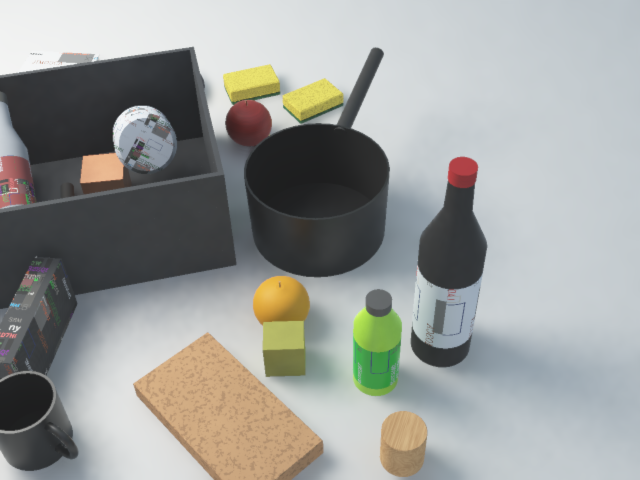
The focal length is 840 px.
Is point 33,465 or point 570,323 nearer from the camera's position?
point 33,465

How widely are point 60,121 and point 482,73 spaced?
0.725 meters

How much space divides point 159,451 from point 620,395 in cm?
55.7

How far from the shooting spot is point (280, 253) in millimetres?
1154

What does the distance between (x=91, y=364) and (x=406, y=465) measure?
1.382 feet

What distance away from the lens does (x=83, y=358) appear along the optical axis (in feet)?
3.548

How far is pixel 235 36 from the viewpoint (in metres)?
1.597

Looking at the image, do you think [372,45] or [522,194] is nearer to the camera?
[522,194]

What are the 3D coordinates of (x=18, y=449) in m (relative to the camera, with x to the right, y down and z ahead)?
(-0.335, 0.233, 0.937)

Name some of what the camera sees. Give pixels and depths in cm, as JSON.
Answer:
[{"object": "bottle", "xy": [376, 345], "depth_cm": 95.9}, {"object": "jar", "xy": [144, 140], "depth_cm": 118.0}]

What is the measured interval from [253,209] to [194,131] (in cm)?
29.1

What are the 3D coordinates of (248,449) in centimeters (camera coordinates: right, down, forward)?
(-8.1, 23.7, 95.3)

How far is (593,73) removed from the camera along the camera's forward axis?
1489 mm

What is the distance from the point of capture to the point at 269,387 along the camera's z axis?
104.4cm

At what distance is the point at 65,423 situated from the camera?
0.976 metres

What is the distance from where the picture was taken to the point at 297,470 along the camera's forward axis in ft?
3.131

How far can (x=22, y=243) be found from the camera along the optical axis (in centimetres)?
106.9

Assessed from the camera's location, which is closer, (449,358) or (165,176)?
(449,358)
